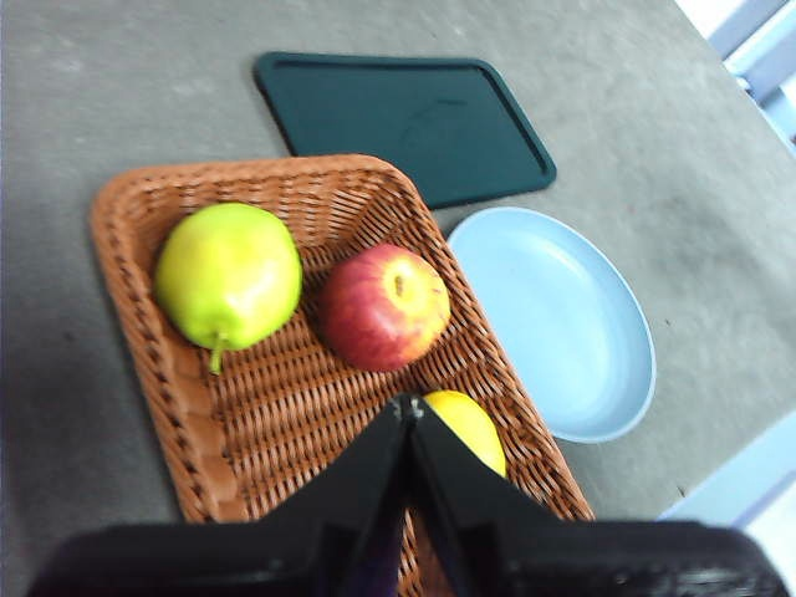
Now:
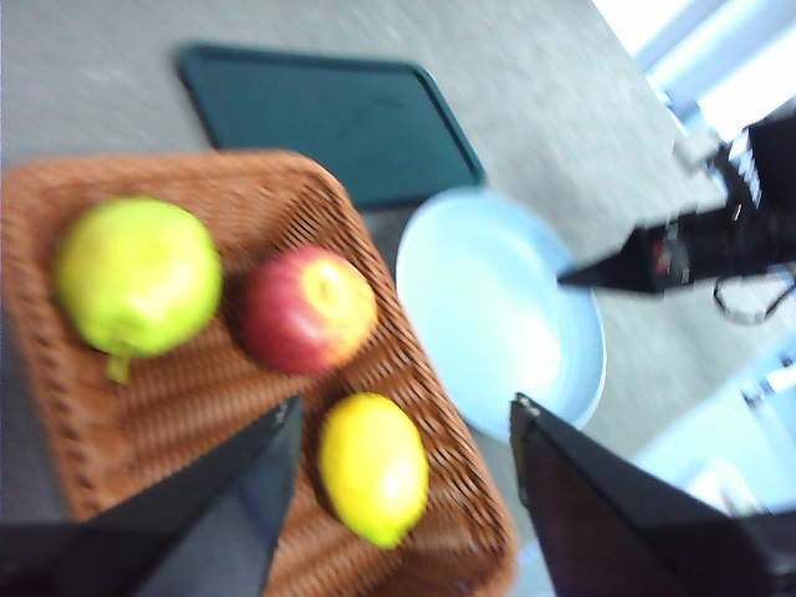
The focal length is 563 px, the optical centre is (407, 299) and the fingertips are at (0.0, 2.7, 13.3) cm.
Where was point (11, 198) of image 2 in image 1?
[115, 204]
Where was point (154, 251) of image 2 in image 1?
[245, 252]
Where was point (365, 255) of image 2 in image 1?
[438, 252]
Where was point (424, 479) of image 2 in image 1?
[504, 474]
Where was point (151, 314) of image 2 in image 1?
[243, 310]
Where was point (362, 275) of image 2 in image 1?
[436, 271]
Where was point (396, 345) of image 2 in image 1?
[470, 340]
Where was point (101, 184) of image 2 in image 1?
[189, 188]
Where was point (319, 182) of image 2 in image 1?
[392, 182]
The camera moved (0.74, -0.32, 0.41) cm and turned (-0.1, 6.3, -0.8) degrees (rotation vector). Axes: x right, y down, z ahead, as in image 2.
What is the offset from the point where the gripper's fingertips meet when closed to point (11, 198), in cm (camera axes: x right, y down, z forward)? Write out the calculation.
Match in image 1: (115, 204)
Lens distortion: small
Without the rotation = (115, 204) rotated by (0.1, -6.3, 0.8) degrees = (33, 192)
Parallax in x = 33 − 11 = 22 px
Pixels from centre = 33 − 407 = -374 px
Depth = (focal length × move right − pixels from centre × move ahead) ÷ parallax = (563 × 0.74 − (-374) × 0.41) ÷ 22 = (416.62 − (-153.34)) ÷ 22 = 569.96 ÷ 22 = 25.9 cm
Right of the camera = (x − centre x) × depth ÷ focal length = (11 − 407) × 25.9 ÷ 563 = -18.2 cm
Down from the camera = (y − centre y) × depth ÷ focal length = (198 − 299) × 25.9 ÷ 563 = -4.6 cm
From the fingertips = (right, down, depth) − fingertips = (-18.2, -4.6, 25.9) − (0.0, 2.7, 13.3) = (-18.2, -7.3, 12.6) cm
Between the fingers? no
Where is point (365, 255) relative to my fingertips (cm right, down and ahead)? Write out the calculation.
Match in image 1: (438, 252)
Lens distortion: small
Without the rotation = (438, 252) rotated by (0.1, -6.3, 0.8) degrees = (377, 251)
Parallax in x = 377 − 365 = 12 px
Pixels from centre = 377 − 407 = -30 px
Depth = (focal length × move right − pixels from centre × move ahead) ÷ parallax = (563 × 0.74 − (-30) × 0.41) ÷ 12 = (416.62 − (-12.3)) ÷ 12 = 428.92 ÷ 12 = 35.7 cm
Right of the camera = (x − centre x) × depth ÷ focal length = (365 − 407) × 35.7 ÷ 563 = -2.7 cm
Down from the camera = (y − centre y) × depth ÷ focal length = (255 − 299) × 35.7 ÷ 563 = -2.8 cm
From the fingertips = (right, down, depth) − fingertips = (-2.7, -2.8, 35.7) − (0.0, 2.7, 13.3) = (-2.7, -5.5, 22.4) cm
Between the fingers? no
